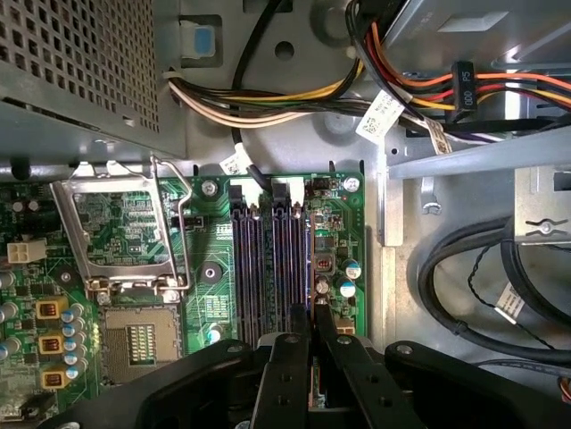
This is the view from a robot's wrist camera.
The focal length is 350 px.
Q: Tell me how far into the scene the processor socket @ (138, 340) sits, measured from the camera. Use inches.
A: Roughly 7.3 inches.
Q: If I'm looking through this camera, how far away is the ram @ (310, 268), in inches?
A: Roughly 7.0 inches from the viewpoint.
Q: Compute the depth of the point at (348, 164) in camera coordinates. Use inches.
A: Somewhere near 7.5 inches.
